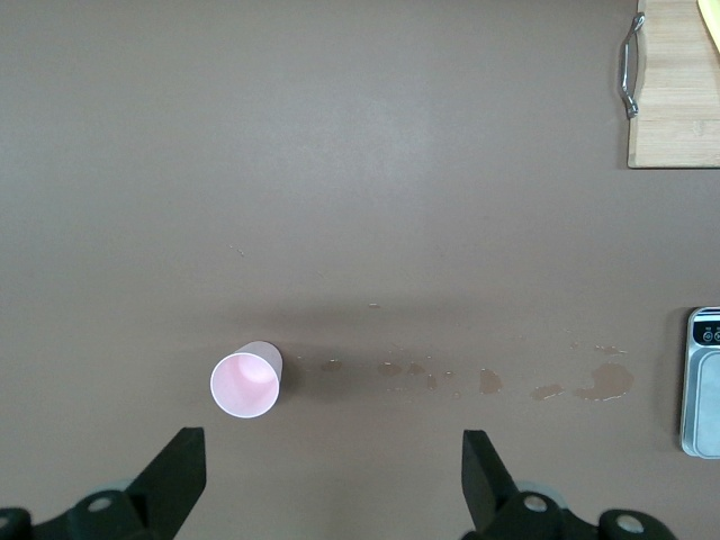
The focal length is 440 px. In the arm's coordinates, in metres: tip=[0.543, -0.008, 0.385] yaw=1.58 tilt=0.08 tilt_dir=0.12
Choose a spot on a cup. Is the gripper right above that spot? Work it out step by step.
Cup: at (245, 377)
Going straight down, the gripper lands at: (352, 273)
Error right in the picture ≈ -0.142 m
Error up in the picture ≈ -0.132 m
Picture right, in the arm's axes = (cos(yaw), sin(yaw)) = (cos(1.58), sin(1.58)) = (-0.009, 1.000)
Picture up, in the arm's axes = (-sin(yaw), cos(yaw)) = (-1.000, -0.009)
Move = error right × picture right + error up × picture up = -0.142 × (-0.009, 1.000) + (-0.132) × (-1.000, -0.009) = (0.133, -0.141) m
New position = tip + move = (0.543, -0.008) + (0.133, -0.141) = (0.676, -0.149) m
Length of the move = √(0.133² + (-0.141)²) = 0.194 m
Lined up (within 0.02 m)? 0.194 ≥ 0.02, so no
